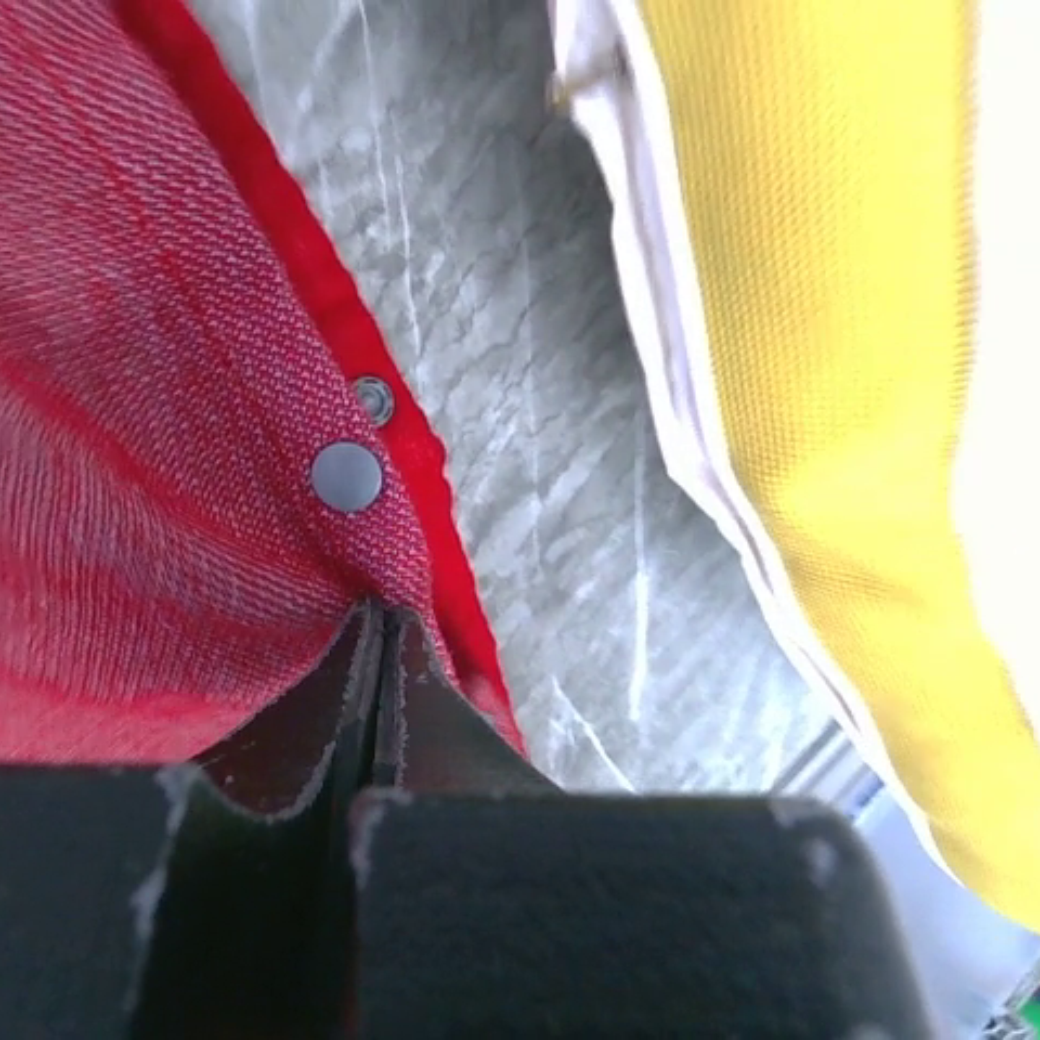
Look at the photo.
Distance from camera: which is greater, the pillow near x=867, y=215 or the silver snap near x=380, y=399?
the silver snap

What's the length of the vector from the grey snap stud near x=347, y=475 to the pillow near x=867, y=215?
9 cm

